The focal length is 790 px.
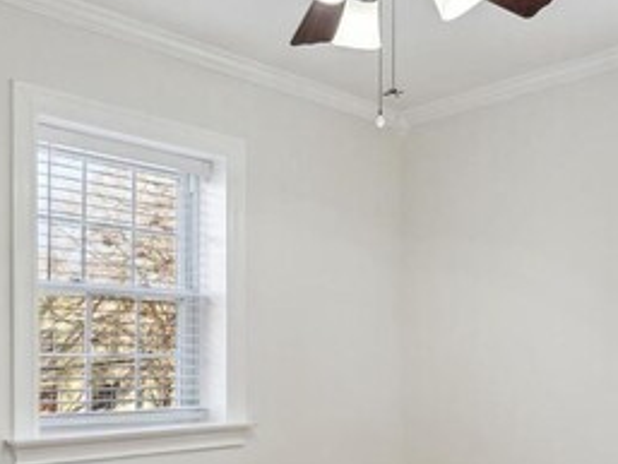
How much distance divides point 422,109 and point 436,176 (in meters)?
0.38

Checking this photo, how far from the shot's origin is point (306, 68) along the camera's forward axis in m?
3.97

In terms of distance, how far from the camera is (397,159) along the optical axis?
4.58 metres

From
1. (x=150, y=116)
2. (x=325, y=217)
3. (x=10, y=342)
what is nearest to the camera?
(x=10, y=342)

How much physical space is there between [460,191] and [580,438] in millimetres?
1442

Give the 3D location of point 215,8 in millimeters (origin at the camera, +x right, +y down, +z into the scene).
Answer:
(-365, -868, 3328)

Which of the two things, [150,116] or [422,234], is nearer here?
[150,116]

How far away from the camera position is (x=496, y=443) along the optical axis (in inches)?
153

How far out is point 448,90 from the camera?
13.8ft

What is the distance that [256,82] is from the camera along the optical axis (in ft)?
12.9

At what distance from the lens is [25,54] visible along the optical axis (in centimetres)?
317

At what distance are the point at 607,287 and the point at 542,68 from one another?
110 cm

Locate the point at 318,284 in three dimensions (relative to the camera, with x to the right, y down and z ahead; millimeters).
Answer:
(53, 280, 4060)

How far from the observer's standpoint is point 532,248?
12.8ft

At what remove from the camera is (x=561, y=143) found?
385cm

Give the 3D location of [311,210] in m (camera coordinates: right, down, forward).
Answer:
(0.02, -0.10, 4.09)

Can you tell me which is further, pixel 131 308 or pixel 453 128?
pixel 453 128

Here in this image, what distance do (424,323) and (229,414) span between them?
4.21 feet

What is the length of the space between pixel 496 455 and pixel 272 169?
5.98 ft

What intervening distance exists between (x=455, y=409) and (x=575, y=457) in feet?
2.41

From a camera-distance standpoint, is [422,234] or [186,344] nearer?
[186,344]

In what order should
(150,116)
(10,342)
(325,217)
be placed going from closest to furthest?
(10,342) < (150,116) < (325,217)

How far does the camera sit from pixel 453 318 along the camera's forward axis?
4190 mm
